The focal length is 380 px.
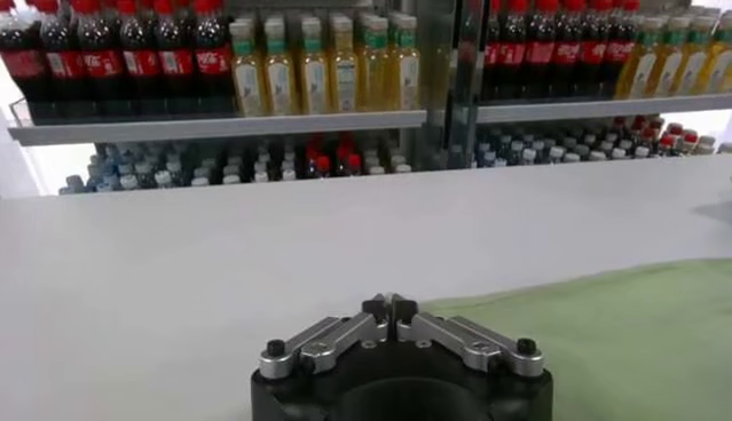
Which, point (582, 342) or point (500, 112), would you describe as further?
point (500, 112)

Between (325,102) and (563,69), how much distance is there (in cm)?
59.7

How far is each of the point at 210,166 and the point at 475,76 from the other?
2.265 ft

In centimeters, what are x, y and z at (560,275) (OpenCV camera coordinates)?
(13.6, 4.5, 26.0)

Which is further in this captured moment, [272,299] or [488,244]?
[488,244]

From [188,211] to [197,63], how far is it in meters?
0.605

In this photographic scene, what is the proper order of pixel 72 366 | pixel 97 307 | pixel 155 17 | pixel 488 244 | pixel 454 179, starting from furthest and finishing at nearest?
pixel 155 17
pixel 454 179
pixel 488 244
pixel 97 307
pixel 72 366

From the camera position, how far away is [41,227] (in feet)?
1.012

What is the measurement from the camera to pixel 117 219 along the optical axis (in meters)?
0.321

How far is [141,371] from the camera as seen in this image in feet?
0.625

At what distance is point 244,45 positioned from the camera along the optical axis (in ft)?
2.626

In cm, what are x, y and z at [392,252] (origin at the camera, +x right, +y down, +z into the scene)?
(2.0, 3.1, 28.2)

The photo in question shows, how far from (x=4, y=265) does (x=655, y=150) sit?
1.377 meters

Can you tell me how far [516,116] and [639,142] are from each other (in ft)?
1.571

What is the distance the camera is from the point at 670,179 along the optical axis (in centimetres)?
39.9

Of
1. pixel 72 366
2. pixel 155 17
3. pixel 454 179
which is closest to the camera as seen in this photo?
pixel 72 366

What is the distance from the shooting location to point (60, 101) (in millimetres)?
796

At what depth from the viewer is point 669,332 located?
8.49 inches

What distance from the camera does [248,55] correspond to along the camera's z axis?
811mm

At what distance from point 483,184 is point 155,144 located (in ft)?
3.260

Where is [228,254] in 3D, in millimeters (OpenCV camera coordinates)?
(-101, 33, 277)

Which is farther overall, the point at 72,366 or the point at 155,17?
the point at 155,17

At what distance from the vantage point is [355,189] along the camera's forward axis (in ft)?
1.224
